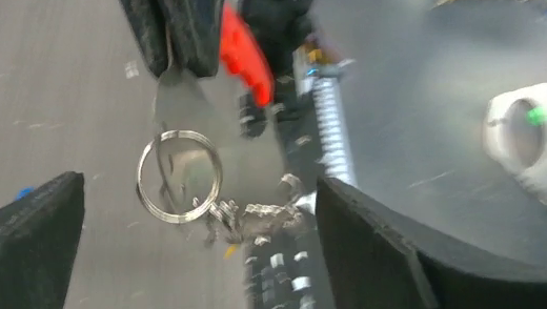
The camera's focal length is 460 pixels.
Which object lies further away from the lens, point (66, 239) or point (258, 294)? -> point (258, 294)
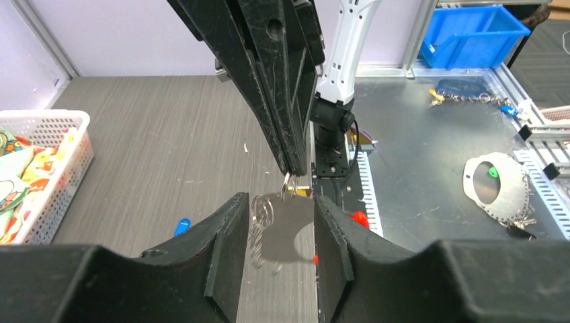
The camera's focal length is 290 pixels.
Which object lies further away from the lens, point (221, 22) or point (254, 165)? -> point (254, 165)
